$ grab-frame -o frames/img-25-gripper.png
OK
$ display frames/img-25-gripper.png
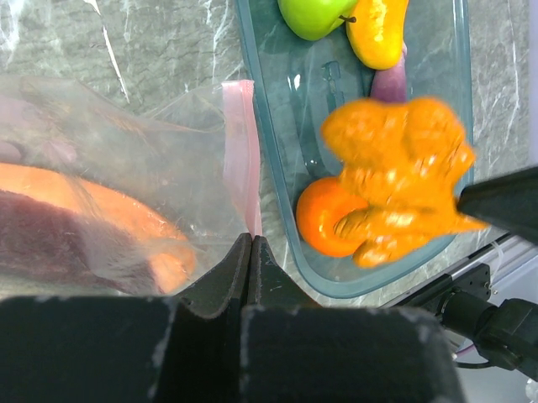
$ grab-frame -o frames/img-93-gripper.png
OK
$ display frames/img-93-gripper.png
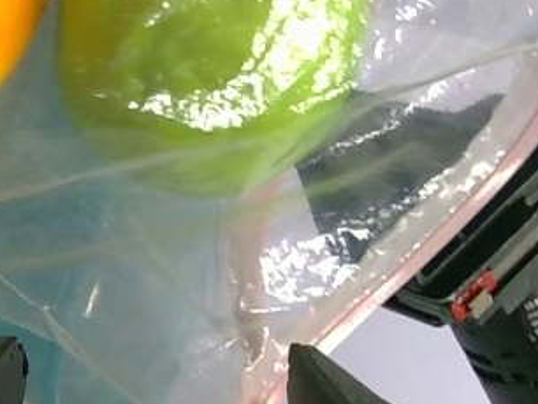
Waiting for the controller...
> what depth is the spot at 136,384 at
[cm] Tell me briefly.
That's 15.7 centimeters.
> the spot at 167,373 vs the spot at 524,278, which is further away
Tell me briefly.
Probably the spot at 524,278.
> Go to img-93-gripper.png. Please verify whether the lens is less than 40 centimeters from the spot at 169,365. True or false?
true
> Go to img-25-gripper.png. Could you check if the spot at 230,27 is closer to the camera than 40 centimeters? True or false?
true
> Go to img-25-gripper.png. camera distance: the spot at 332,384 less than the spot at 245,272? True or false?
true
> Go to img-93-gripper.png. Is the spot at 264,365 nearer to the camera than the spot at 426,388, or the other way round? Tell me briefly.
Pretty sure it's the spot at 264,365.
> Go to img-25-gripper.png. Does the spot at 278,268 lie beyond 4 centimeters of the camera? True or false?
true
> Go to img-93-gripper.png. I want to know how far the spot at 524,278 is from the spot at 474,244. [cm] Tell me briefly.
2.1 centimeters or so.
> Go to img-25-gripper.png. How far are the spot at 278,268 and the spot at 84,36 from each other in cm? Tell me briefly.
Roughly 27.1 centimeters.
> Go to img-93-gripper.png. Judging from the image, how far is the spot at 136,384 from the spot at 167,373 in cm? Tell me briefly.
They're about 0.8 centimeters apart.
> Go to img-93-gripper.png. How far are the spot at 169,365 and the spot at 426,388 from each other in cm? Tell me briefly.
About 67.1 centimeters apart.
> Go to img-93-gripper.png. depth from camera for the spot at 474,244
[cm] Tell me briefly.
24.0 centimeters, roughly.
